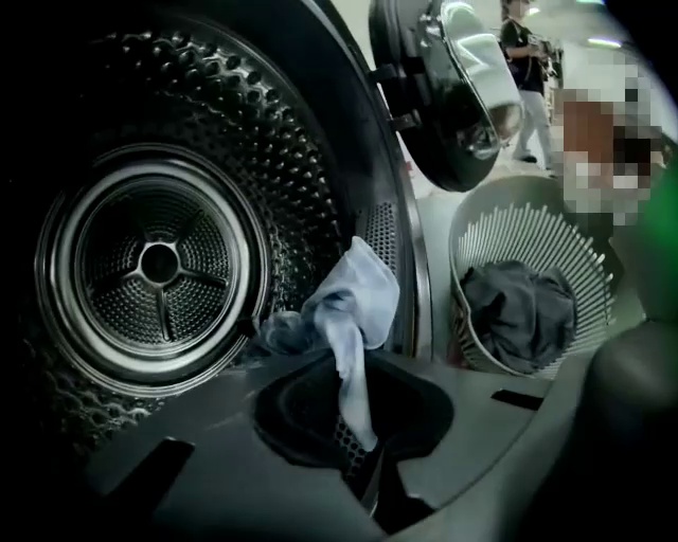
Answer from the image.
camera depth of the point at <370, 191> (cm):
20.7
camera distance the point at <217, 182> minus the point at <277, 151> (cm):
4.6
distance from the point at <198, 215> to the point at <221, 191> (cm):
9.3
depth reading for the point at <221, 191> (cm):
35.6
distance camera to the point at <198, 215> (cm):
33.6
